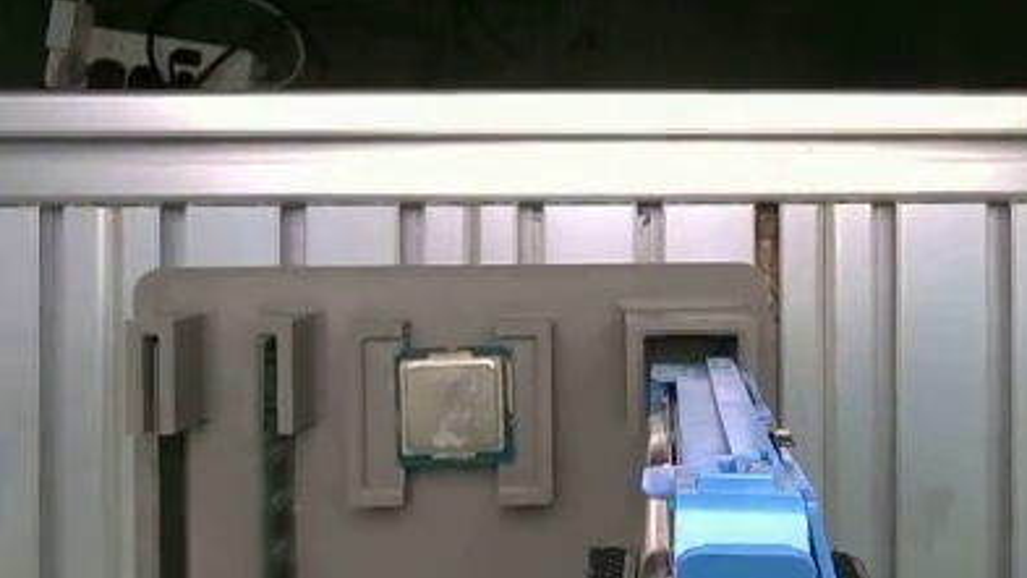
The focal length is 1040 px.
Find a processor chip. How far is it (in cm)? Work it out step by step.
Location: (453, 391)
Edges: (453, 351), (453, 464)
Apparent size = 464 - 351 = 113 px
Actual size ≈ 3.5 cm
Depth = focal length · actual size / apparent size = 1040 · 3.5 / 113 = 32.2 cm
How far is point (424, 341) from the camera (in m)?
0.331
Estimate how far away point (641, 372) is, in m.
0.324
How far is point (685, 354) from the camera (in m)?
0.330
